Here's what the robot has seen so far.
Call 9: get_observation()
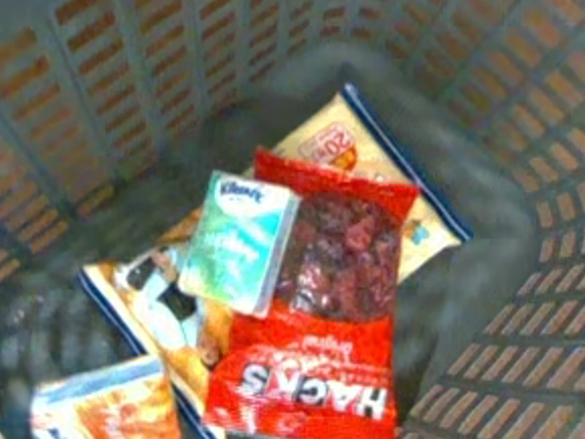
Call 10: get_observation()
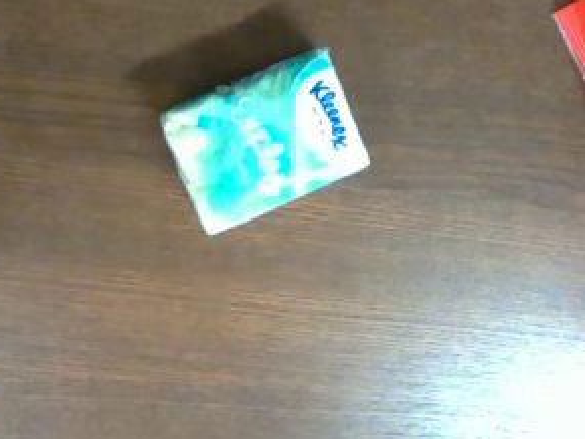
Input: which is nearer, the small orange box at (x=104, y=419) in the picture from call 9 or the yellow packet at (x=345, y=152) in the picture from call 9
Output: the small orange box
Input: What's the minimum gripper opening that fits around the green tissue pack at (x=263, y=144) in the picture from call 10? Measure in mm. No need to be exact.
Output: roughly 73 millimetres
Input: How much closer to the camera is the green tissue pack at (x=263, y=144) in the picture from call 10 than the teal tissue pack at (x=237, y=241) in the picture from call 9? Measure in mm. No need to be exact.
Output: 109 millimetres
